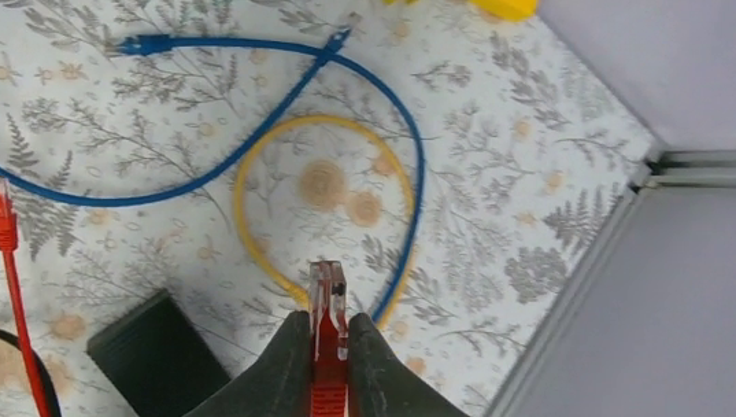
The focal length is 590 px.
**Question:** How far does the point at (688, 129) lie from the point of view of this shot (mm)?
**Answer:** Approx. 575mm.

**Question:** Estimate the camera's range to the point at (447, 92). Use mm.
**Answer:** Approx. 501mm.

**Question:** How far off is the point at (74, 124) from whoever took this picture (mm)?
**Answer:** Approx. 392mm.

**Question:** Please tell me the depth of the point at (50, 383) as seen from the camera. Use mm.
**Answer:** Approx. 387mm.

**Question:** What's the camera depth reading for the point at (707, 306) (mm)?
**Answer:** Approx. 510mm.

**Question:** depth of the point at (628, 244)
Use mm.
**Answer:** Approx. 607mm.

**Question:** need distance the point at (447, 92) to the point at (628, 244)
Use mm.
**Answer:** Approx. 258mm.

